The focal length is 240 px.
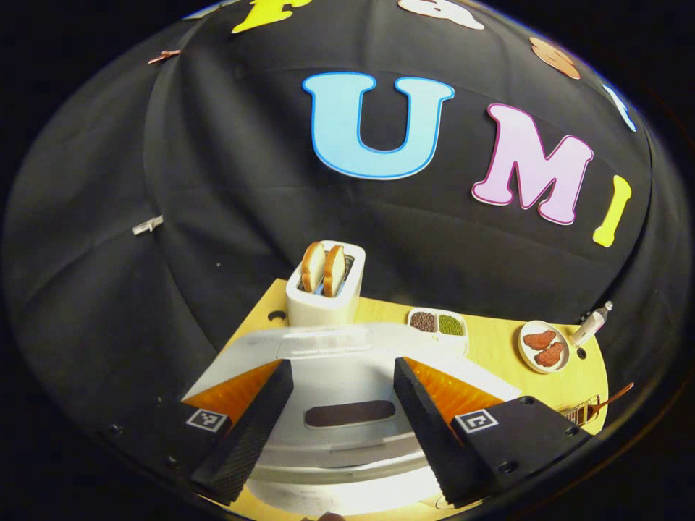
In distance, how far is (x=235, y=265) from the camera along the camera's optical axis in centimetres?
68.4

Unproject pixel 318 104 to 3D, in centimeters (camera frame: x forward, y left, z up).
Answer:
(40.6, 6.2, 39.9)

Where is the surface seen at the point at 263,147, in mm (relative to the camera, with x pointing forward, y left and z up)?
(473, 201, 314)

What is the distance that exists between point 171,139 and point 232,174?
257 mm

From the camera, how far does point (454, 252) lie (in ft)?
1.839

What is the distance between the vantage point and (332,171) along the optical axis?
49.9cm

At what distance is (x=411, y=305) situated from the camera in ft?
2.219

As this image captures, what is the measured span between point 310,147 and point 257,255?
38.6 centimetres

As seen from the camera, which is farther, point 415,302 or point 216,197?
point 415,302

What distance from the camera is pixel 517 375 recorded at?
39.2 centimetres

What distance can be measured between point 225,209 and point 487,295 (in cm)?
81.9

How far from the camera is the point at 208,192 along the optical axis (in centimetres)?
53.9

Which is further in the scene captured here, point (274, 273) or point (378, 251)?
point (274, 273)

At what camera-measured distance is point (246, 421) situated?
70 mm

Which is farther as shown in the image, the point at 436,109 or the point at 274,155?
the point at 274,155

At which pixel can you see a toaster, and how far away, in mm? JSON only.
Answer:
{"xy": [322, 309], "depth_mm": 407}

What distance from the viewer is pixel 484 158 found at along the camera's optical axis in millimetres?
414

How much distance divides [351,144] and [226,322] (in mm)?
819

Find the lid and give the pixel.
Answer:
(340, 347)
